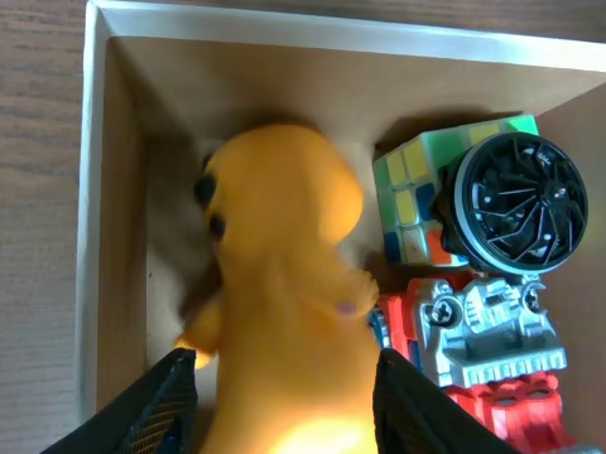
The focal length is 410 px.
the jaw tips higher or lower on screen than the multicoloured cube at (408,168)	Lower.
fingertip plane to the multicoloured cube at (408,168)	101 mm.
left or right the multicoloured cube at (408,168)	Right.
